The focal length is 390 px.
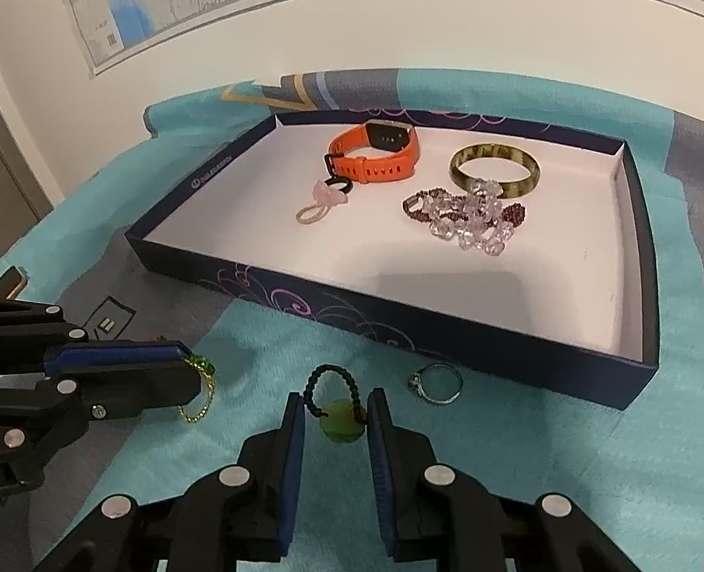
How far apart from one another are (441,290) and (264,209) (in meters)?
0.142

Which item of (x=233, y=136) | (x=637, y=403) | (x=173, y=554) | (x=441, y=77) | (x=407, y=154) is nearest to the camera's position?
(x=173, y=554)

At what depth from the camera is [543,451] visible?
0.119 meters

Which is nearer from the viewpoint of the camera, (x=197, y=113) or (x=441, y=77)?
(x=441, y=77)

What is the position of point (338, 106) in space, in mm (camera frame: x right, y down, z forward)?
(-12, -189, 376)

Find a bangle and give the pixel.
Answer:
(495, 170)

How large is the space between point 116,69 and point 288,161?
1.667 ft

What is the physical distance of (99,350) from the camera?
0.382 feet

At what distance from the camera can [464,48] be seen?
290mm

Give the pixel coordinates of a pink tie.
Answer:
(322, 204)

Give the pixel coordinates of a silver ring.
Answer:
(435, 384)

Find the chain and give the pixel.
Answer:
(200,390)

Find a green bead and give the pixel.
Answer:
(340, 420)

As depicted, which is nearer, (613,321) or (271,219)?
(613,321)

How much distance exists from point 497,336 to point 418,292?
0.061 m

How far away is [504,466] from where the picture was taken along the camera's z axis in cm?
11.9

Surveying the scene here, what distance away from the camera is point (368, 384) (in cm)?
15.5

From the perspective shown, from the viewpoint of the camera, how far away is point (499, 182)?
21.6 centimetres

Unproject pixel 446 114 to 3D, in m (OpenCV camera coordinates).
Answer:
(0.070, -0.127, 0.261)

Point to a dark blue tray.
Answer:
(394, 327)

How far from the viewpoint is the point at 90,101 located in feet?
2.039

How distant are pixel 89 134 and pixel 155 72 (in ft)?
1.265

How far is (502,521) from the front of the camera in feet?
0.216
